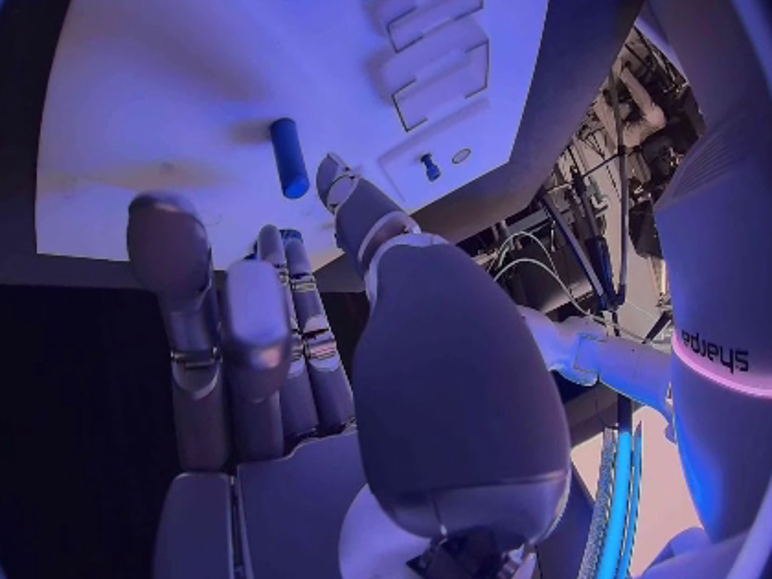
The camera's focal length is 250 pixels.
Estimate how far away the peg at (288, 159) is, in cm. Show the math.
Actual size ≈ 4.3 cm
Endpoints: (279, 120), (298, 197)
Size in the image = √((298 - 279)² + (197 - 120)²) = 79 px
Depth = focal length × actual size / size in the image = 250 × 4.3 / 79 = 13.6 cm
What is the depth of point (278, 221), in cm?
24.7
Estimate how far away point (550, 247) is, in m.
1.24
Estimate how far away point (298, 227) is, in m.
0.28
